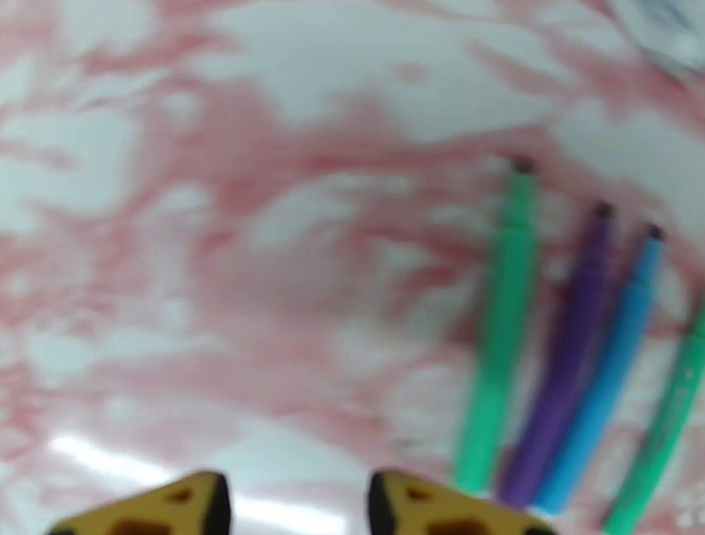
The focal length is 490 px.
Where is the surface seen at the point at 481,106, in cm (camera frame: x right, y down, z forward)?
(4.9, -5.9, 16.5)

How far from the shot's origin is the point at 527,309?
0.166m

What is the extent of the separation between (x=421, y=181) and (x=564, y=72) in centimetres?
7.8

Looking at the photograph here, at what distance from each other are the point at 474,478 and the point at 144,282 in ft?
0.457

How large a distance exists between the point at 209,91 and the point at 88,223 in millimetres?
69

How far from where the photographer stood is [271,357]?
0.542 feet

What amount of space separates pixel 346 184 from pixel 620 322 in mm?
114

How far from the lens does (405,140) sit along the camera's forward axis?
0.540 feet

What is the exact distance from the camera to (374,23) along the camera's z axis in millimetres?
164

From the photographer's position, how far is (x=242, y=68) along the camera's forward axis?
0.163 metres

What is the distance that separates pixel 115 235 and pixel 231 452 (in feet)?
0.304

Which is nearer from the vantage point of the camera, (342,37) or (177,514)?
(177,514)

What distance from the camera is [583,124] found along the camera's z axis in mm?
166

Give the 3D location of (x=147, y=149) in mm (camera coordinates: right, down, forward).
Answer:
(-76, -44, 163)

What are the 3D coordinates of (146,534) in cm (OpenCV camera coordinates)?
(-3.4, 4.6, 6.7)

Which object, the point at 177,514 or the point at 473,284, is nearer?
the point at 177,514

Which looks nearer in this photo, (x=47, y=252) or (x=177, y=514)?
(x=177, y=514)

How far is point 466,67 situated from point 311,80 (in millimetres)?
58

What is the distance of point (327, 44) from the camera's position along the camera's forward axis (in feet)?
0.536

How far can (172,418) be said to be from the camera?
0.541 feet

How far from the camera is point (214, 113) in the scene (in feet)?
0.536
